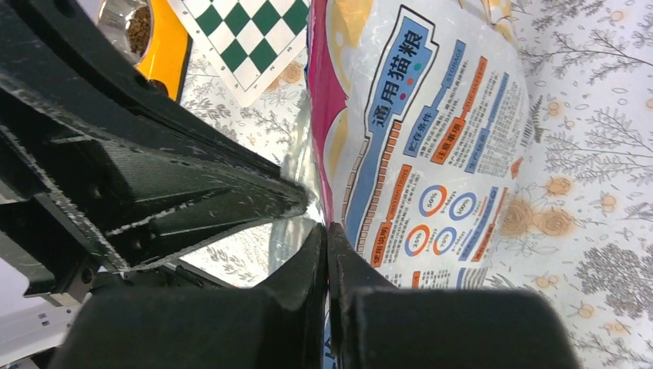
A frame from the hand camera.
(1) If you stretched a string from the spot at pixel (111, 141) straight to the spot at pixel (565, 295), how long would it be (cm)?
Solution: Approximately 42.7 centimetres.
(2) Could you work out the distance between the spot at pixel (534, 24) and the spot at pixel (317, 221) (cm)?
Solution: Approximately 34.4 centimetres.
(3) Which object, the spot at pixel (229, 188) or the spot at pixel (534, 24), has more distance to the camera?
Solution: The spot at pixel (534, 24).
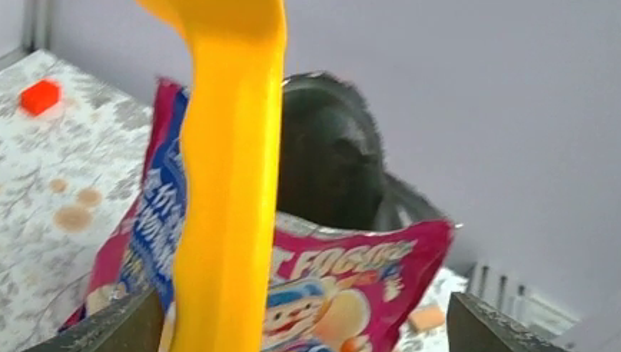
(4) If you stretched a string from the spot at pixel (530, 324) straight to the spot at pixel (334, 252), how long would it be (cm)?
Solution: Approximately 54.2 centimetres.
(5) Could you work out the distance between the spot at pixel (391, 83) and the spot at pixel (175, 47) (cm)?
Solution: Approximately 31.2 centimetres.
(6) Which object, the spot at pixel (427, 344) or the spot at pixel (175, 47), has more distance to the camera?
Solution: The spot at pixel (175, 47).
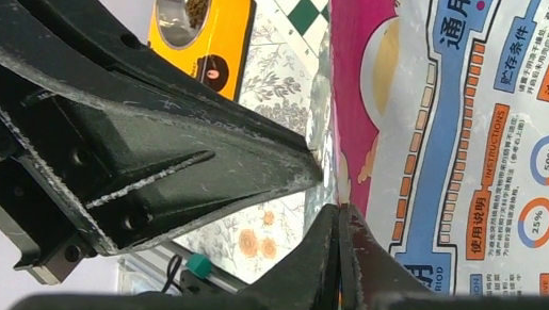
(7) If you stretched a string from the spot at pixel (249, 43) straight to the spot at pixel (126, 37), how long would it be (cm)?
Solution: Approximately 46.6 centimetres.
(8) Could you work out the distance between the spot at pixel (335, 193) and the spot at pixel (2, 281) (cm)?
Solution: Approximately 79.7 centimetres.
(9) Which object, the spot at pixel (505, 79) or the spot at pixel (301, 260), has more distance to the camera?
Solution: The spot at pixel (505, 79).
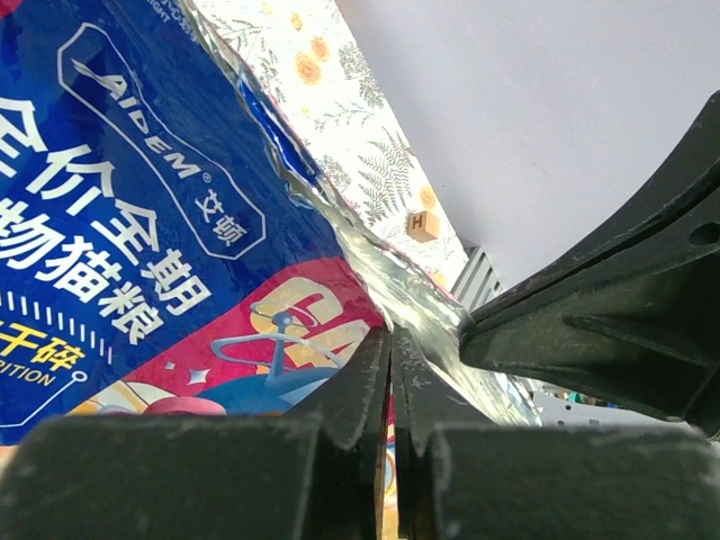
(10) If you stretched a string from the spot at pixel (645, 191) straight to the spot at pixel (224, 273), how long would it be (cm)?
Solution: Approximately 13.8 centimetres.
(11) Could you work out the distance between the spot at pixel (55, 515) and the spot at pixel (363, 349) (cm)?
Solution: Approximately 9.1 centimetres.
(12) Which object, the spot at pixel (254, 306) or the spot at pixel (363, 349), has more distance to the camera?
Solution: The spot at pixel (254, 306).
